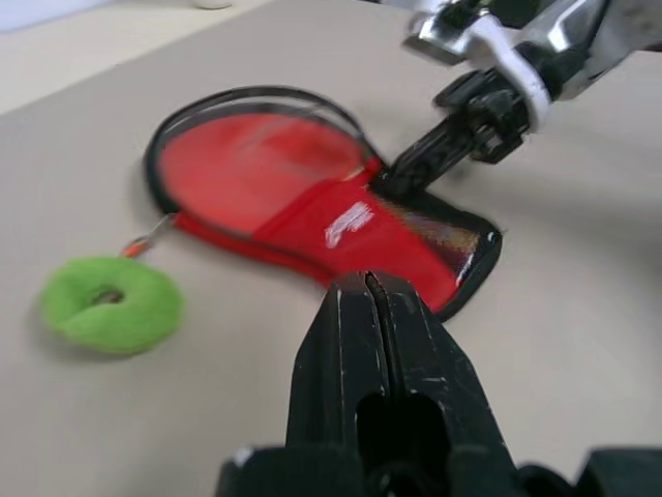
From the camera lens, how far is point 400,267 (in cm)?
24.8

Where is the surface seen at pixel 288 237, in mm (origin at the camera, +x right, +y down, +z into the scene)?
(-27, -8, 259)

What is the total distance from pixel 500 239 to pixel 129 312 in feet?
0.76

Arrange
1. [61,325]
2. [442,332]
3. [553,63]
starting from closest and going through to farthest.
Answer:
1. [442,332]
2. [61,325]
3. [553,63]

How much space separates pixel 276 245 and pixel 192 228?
0.202ft

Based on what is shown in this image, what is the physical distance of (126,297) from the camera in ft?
0.71

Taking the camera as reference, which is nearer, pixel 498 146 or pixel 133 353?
pixel 133 353

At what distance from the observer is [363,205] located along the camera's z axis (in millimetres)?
282

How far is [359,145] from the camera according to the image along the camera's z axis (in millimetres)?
344

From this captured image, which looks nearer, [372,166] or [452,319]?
[452,319]

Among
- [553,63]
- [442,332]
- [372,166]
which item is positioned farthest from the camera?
[372,166]

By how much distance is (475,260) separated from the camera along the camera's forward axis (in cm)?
25.9

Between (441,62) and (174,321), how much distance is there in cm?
23.5

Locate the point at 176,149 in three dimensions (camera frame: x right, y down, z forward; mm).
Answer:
(-125, -82, 329)

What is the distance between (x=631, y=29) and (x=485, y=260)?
172mm

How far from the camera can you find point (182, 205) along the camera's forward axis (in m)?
0.28

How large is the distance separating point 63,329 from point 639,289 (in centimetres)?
33.6

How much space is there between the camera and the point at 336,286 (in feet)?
0.26

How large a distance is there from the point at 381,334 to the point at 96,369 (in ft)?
0.61

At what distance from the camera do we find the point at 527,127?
0.27m

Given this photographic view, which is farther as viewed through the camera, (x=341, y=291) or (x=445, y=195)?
(x=445, y=195)

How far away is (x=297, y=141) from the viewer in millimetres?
348

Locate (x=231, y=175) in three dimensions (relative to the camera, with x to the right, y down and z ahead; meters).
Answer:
(-0.076, -0.057, 0.311)
